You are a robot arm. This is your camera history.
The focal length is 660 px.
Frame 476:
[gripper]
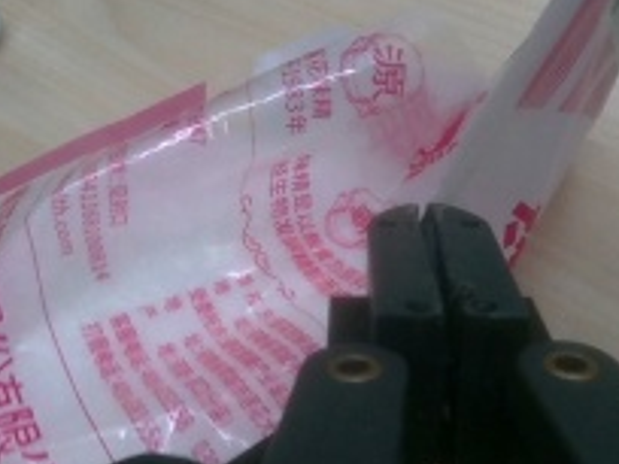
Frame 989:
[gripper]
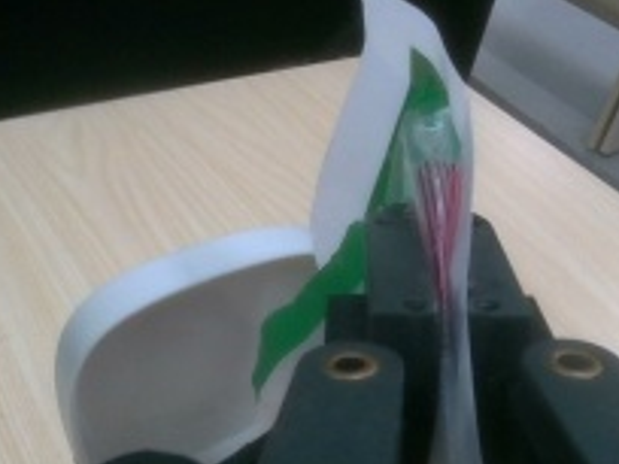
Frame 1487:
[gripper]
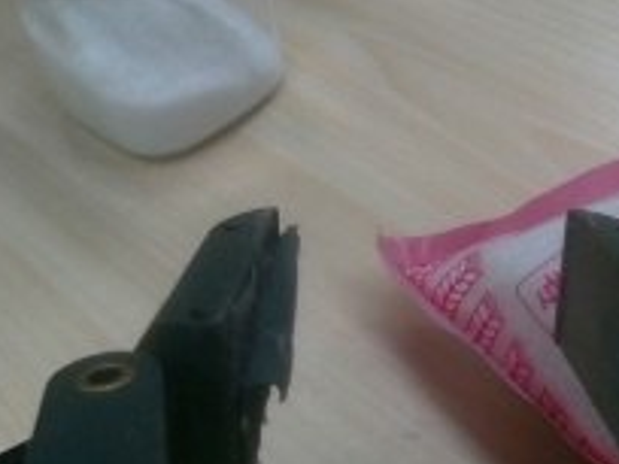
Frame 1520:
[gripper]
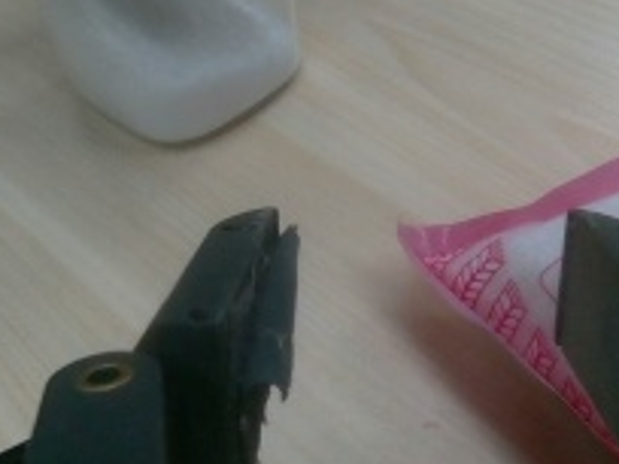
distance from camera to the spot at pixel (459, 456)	15.9 centimeters
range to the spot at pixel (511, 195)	20.6 centimeters
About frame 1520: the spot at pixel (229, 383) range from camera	7.2 centimeters
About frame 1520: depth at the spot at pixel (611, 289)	8.2 centimeters
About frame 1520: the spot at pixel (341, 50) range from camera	25.6 centimeters
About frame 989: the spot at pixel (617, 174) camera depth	181.3 centimeters
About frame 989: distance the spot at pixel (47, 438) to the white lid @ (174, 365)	18.2 centimeters
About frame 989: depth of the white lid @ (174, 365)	15.4 centimeters
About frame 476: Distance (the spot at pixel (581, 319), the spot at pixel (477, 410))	10.1 centimeters
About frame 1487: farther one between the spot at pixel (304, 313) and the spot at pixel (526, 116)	the spot at pixel (526, 116)
